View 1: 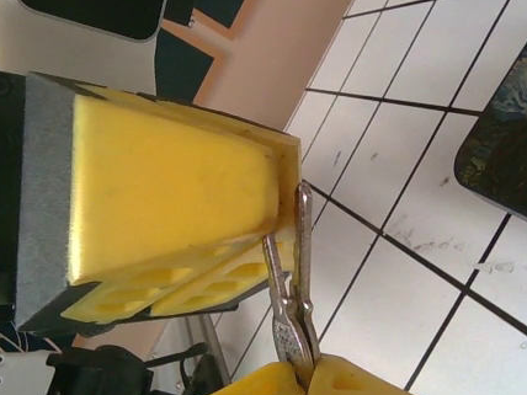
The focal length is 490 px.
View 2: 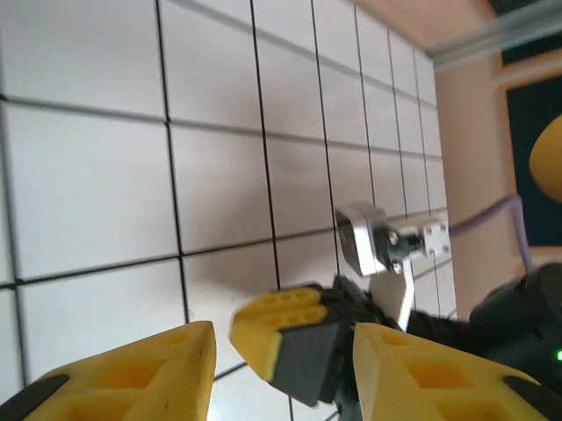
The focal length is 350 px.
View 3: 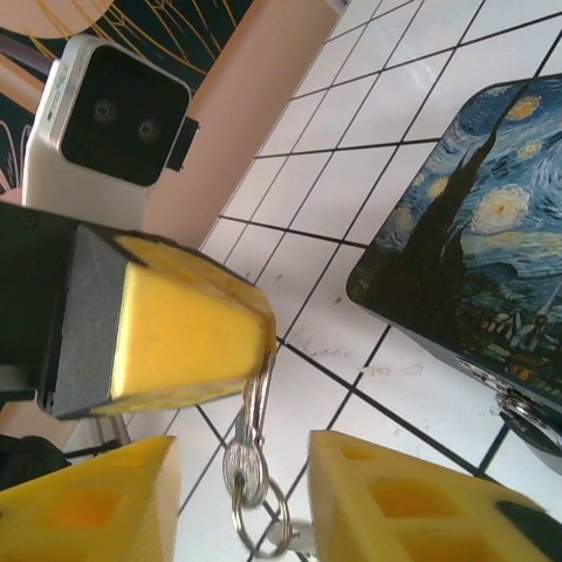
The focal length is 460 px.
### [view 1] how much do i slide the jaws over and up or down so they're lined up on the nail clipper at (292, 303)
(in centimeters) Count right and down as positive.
(-0.2, -1.4)

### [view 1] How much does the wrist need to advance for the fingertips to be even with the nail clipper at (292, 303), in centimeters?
0.9

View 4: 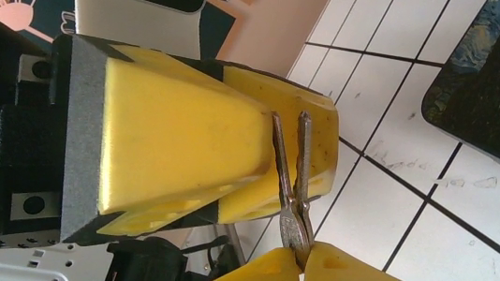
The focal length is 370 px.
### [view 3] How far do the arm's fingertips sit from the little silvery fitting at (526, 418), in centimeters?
13.4

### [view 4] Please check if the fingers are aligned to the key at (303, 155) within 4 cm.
Yes

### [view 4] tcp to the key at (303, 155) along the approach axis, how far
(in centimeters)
1.4

